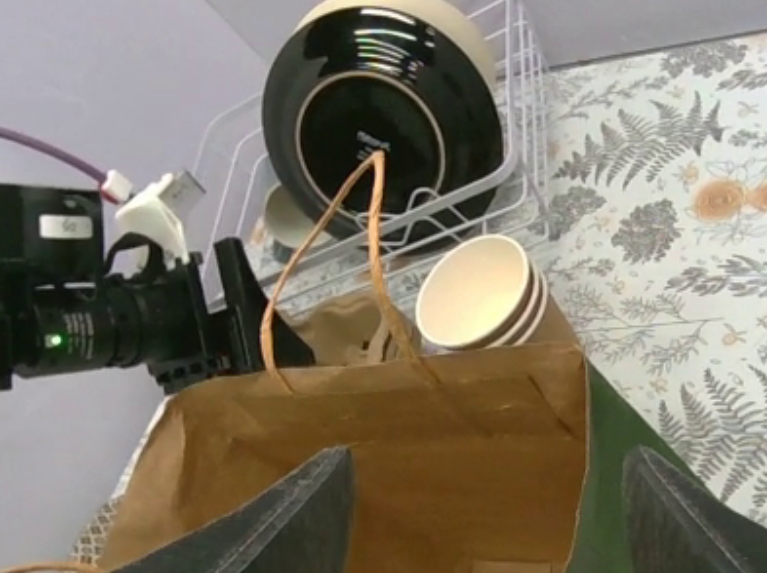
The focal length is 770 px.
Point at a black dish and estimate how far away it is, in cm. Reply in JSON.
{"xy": [363, 80], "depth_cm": 62.4}
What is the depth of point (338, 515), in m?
0.138
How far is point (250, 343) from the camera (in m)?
0.541
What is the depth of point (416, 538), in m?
0.470
